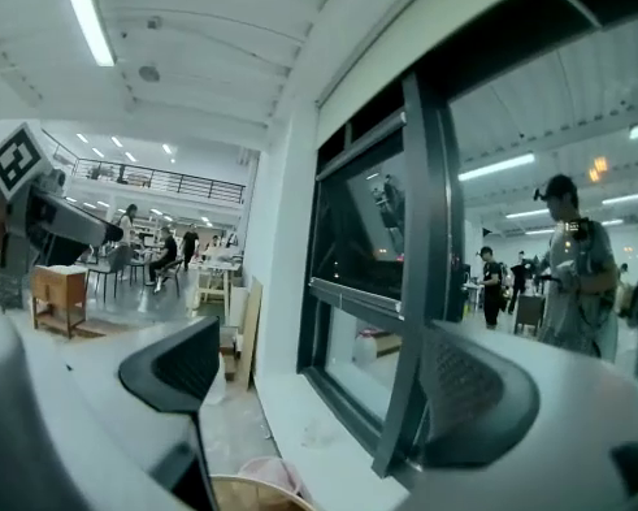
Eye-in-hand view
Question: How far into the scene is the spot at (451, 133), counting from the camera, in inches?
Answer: Approx. 24.6 in

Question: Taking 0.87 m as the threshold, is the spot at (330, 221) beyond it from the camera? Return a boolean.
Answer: True

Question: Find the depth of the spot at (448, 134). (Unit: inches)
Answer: Approx. 24.3 in

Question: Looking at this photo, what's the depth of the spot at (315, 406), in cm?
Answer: Approx. 105.0 cm

